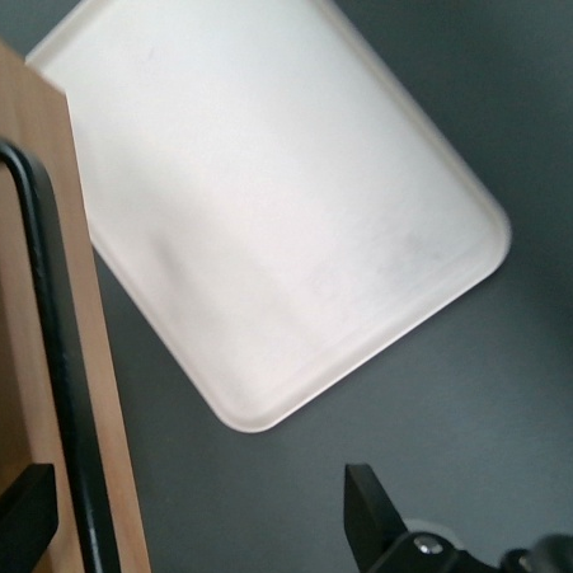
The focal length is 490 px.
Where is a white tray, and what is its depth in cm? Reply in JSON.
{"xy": [283, 212], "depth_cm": 40.9}
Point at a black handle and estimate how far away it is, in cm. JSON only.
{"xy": [34, 189], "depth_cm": 16.3}
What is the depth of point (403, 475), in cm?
40.0
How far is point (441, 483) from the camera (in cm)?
39.4
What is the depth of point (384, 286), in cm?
39.6
